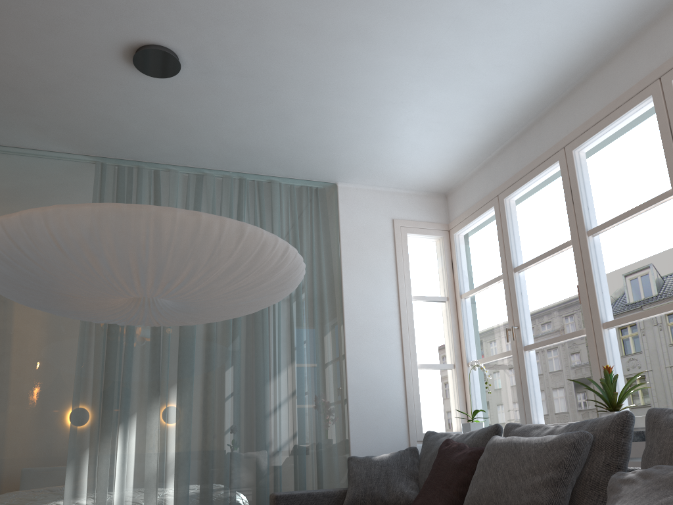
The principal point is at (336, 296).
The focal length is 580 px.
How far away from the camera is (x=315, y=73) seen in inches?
126

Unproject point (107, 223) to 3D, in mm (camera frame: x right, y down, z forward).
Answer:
(-798, -254, 2025)

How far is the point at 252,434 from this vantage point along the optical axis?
3.81 meters

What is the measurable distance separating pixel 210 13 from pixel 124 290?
138cm

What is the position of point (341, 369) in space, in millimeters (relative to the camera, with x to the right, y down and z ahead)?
(35, 522, 4123)

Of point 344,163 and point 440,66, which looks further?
point 344,163

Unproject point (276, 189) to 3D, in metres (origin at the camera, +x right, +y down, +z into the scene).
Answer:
(-0.45, -0.79, 4.33)

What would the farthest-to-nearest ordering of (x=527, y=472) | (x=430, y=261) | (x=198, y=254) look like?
(x=430, y=261), (x=527, y=472), (x=198, y=254)

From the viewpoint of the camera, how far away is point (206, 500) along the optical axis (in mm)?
3612

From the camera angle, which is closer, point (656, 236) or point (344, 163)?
point (344, 163)

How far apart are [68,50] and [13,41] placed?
0.25 metres

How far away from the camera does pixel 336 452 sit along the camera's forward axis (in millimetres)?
3954

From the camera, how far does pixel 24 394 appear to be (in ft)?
11.3

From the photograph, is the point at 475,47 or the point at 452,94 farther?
the point at 452,94

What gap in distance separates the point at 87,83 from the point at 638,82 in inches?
115

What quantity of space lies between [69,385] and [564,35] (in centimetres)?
341

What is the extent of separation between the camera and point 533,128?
376 cm

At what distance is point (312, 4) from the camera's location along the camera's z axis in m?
2.70

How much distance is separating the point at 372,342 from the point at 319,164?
1.35 metres

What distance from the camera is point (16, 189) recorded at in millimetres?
3728

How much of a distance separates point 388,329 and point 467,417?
2.93 feet

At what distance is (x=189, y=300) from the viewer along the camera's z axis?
8.42ft

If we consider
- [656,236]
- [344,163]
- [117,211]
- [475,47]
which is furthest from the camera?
[656,236]
